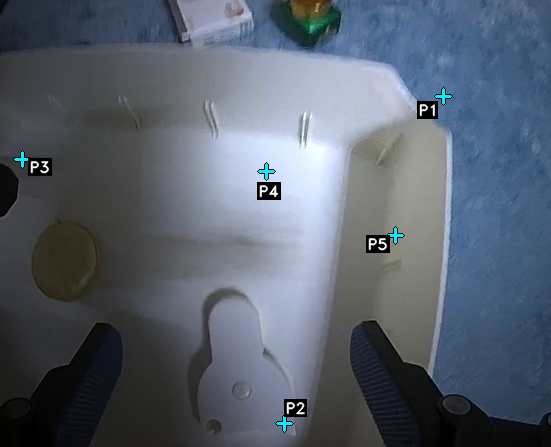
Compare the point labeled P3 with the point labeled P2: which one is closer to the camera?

Measured from the camera, the closer of the point labeled P3 and the point labeled P2 is the point labeled P2.

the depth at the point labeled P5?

In camera coordinates, the point labeled P5 has a depth of 210 mm.

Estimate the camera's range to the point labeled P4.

The point labeled P4 appears at a camera distance of 244 mm.

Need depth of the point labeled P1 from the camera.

Looking through the camera, the point labeled P1 is about 257 mm away.

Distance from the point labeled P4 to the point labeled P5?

Between the point labeled P5 and the point labeled P4, the distance is 90 mm.

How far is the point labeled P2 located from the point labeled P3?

The actual distance between the point labeled P2 and the point labeled P3 is close to 263 mm.

